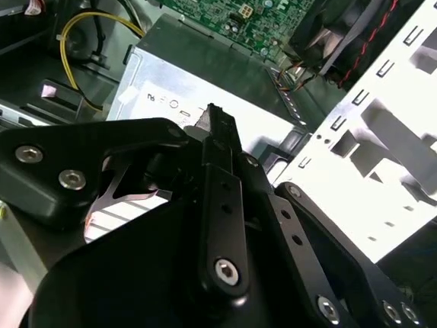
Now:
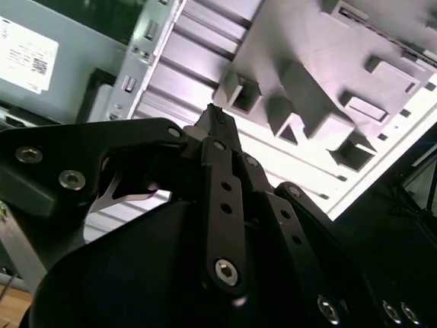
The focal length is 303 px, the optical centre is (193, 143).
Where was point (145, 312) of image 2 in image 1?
on the gripper
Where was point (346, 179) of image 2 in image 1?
[412, 209]
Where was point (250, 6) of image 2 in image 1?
hidden
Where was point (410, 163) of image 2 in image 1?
hidden
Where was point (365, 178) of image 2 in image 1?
[433, 209]
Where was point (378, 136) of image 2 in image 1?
out of view
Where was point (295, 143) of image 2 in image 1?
[380, 182]
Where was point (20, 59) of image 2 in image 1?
hidden
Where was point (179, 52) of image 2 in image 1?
hidden
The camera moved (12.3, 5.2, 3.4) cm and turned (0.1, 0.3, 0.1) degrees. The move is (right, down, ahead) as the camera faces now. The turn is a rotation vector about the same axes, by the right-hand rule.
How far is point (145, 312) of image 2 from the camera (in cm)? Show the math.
In image 1: it moves with the camera, so can't triangulate
Depth by eye: about 5.8 cm
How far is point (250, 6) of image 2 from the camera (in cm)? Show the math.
In image 1: hidden, so can't triangulate
Depth by eye: about 32.2 cm
